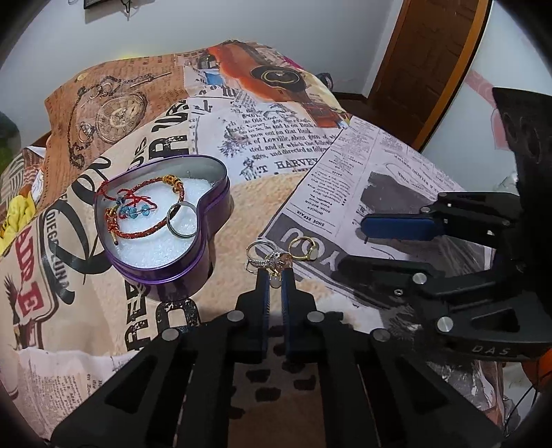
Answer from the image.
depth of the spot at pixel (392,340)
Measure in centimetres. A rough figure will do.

6 centimetres.

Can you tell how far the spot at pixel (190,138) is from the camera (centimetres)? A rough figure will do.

It's roughly 19 centimetres from the lens.

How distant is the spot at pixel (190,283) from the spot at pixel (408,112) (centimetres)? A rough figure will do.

~203 centimetres

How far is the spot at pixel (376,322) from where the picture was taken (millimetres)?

I'd estimate 104 millimetres.

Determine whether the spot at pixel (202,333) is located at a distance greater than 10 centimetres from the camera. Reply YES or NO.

NO

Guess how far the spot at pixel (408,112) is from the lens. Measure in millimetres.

Close to 1408 millimetres.

